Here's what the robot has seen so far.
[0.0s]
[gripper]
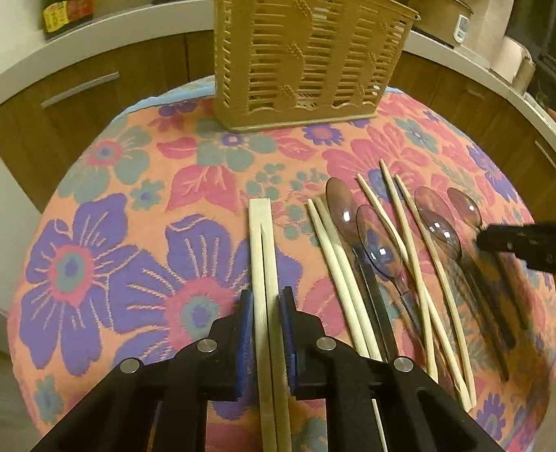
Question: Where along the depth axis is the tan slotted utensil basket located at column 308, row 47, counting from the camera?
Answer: 16.1 cm

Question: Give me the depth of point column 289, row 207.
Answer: 16.9 cm

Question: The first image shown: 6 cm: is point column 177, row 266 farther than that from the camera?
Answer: Yes

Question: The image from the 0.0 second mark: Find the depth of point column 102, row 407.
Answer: 4.2 cm

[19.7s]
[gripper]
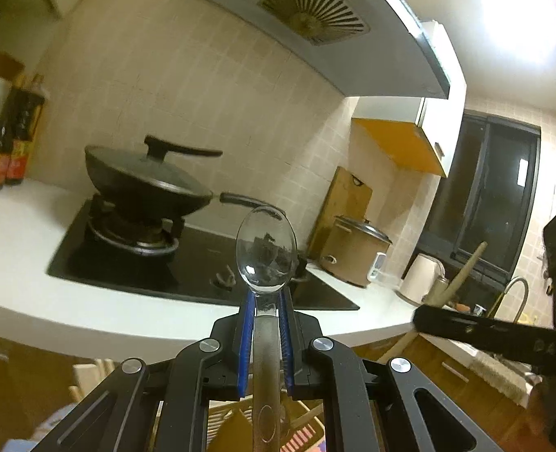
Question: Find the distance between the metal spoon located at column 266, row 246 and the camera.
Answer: 13.4 cm

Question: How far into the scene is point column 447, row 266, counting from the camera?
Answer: 131.9 cm

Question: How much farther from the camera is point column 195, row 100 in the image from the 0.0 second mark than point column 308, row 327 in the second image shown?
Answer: 14.5 cm

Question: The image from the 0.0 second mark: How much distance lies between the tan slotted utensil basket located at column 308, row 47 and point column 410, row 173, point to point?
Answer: 14.6 cm

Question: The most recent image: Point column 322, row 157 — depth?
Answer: 107.8 cm

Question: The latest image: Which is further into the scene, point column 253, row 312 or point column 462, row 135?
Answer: Point column 462, row 135

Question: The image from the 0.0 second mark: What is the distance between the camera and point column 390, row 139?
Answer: 24.3 cm

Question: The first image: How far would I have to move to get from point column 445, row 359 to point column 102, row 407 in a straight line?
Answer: 18.0 cm

